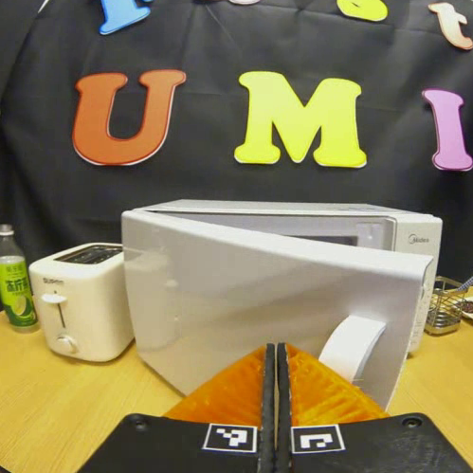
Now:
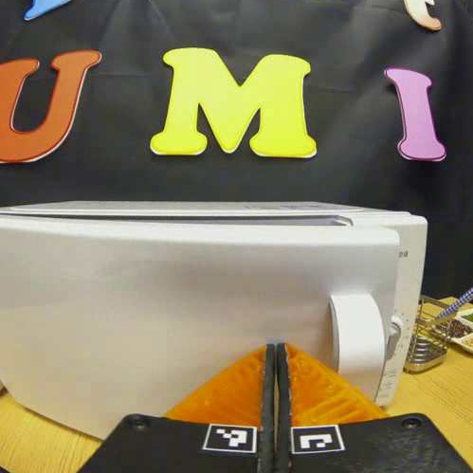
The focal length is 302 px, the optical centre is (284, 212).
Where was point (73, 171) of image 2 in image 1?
[166, 173]
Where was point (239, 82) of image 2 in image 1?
[303, 103]
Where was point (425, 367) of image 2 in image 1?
[443, 331]
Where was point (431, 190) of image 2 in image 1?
[462, 194]
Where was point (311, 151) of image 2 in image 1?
[362, 162]
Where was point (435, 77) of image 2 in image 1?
[467, 94]
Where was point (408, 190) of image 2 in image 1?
[442, 194]
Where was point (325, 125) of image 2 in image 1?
[374, 140]
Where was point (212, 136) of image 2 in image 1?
[284, 149]
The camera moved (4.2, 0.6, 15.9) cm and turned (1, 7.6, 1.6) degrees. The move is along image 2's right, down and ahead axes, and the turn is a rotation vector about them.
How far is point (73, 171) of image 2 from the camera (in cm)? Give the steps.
Same point in image 1: (166, 173)
Lens distortion: too large to triangulate
Depth ≈ 48.7 cm
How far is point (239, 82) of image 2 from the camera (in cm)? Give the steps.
Same point in image 1: (303, 103)
Lens distortion: too large to triangulate
Depth ≈ 60.0 cm
